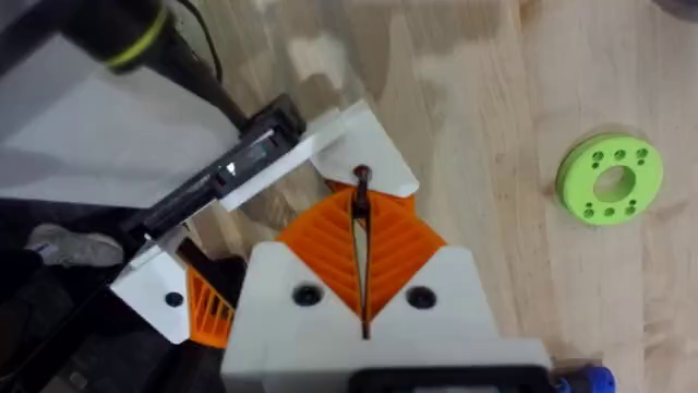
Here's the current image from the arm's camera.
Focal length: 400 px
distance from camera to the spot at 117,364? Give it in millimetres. Maybe 1556mm.
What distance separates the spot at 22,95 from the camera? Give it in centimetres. 9.7cm, roughly.
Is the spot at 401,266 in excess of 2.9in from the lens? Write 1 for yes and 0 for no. 1
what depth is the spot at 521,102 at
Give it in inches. 14.1in or so.
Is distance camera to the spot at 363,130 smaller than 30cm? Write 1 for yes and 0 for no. 1
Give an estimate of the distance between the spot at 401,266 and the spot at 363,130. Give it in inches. About 3.1in.
